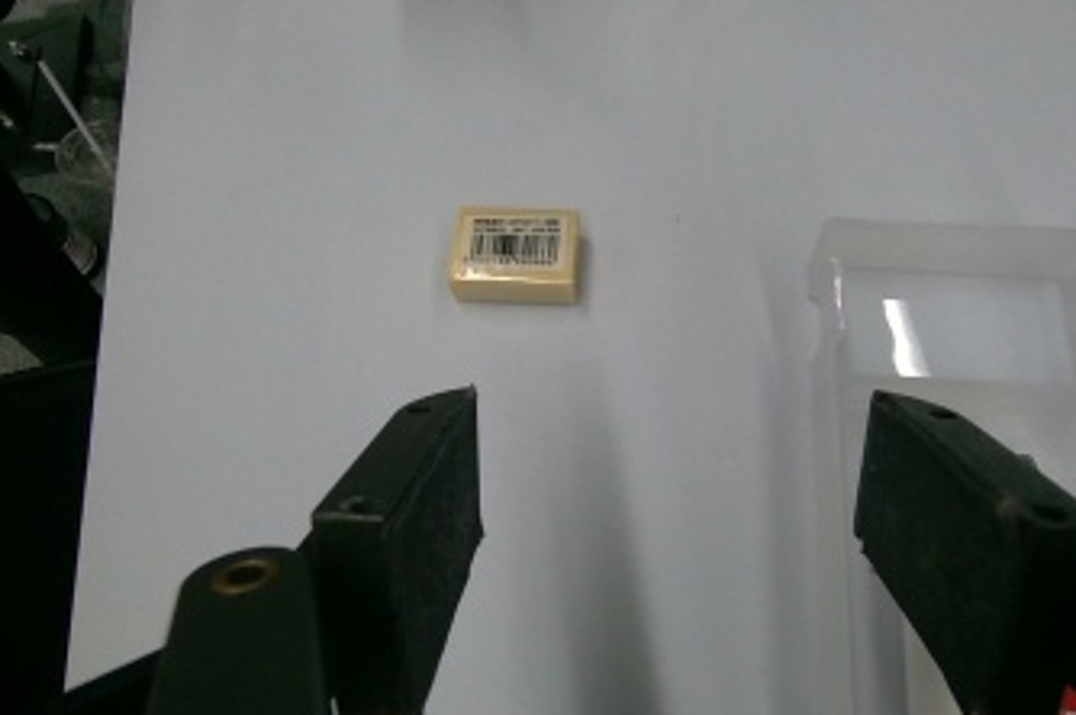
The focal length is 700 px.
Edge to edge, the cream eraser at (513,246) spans 3 cm.
